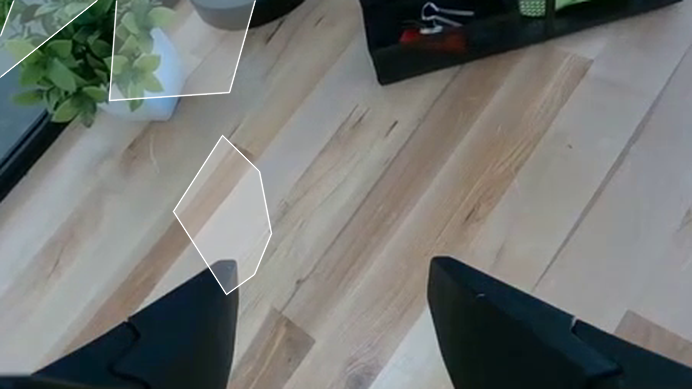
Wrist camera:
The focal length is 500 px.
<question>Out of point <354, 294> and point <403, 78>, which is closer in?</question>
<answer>point <354, 294></answer>
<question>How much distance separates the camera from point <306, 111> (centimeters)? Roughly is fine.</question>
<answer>41</answer>
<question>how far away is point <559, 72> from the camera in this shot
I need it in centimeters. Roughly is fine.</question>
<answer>36</answer>
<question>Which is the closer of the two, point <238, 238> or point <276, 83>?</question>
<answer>point <238, 238></answer>
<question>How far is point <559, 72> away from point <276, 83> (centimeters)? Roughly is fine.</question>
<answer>22</answer>
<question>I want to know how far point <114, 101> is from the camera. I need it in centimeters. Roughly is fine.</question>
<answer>39</answer>
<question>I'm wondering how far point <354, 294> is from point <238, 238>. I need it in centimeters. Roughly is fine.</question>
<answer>10</answer>
